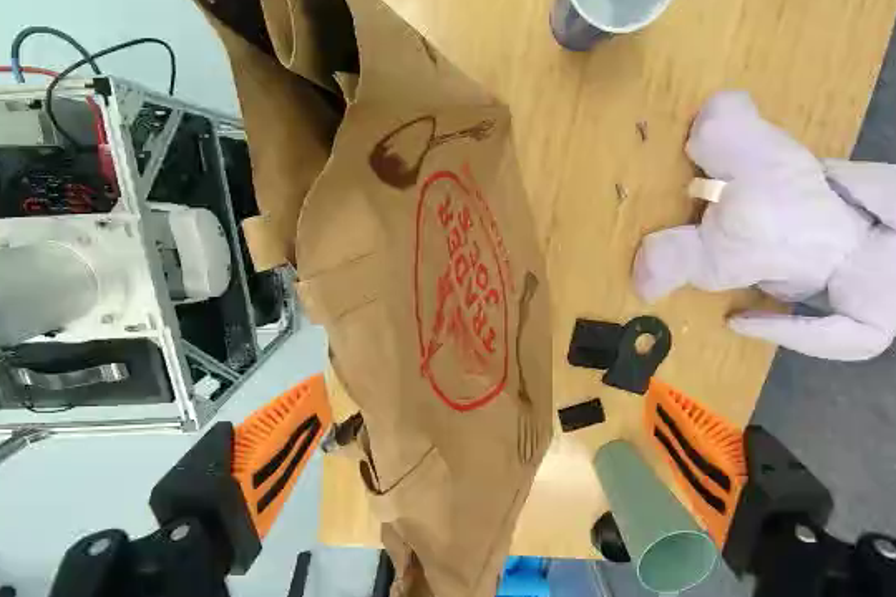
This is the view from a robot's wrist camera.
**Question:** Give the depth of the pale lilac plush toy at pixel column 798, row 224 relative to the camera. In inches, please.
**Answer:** Approximately 14.4 in.

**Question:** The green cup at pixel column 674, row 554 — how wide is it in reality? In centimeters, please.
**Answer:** Approximately 7.4 cm.

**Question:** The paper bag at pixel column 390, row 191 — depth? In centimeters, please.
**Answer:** Approximately 21.1 cm.

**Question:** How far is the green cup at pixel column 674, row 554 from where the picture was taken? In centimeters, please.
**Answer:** Approximately 46.0 cm.

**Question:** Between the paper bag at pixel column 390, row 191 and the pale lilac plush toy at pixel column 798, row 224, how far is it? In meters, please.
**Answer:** Approximately 0.378 m.

